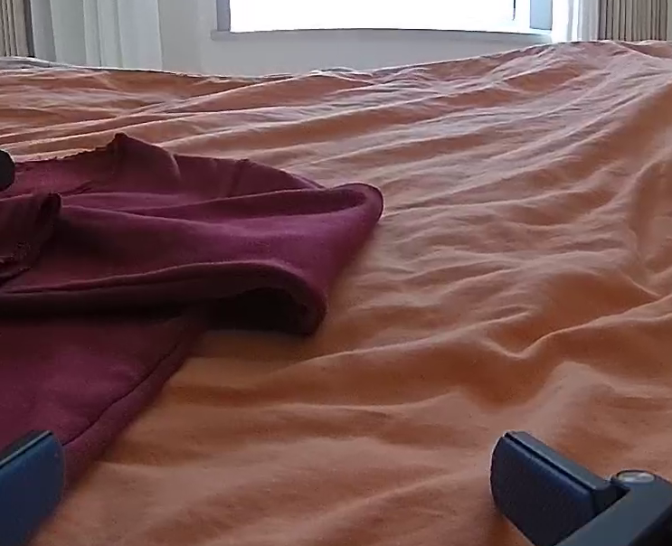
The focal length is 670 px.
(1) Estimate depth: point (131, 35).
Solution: Depth: 258.2 cm.
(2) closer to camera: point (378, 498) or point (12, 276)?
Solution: Point (378, 498) is closest.
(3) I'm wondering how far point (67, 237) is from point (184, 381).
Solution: Around 13.6 cm, point to point.
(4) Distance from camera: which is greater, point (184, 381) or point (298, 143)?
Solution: I think point (298, 143).
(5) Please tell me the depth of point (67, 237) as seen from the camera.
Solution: Maybe 32.3 cm.
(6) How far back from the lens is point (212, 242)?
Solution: That's 29.1 cm.
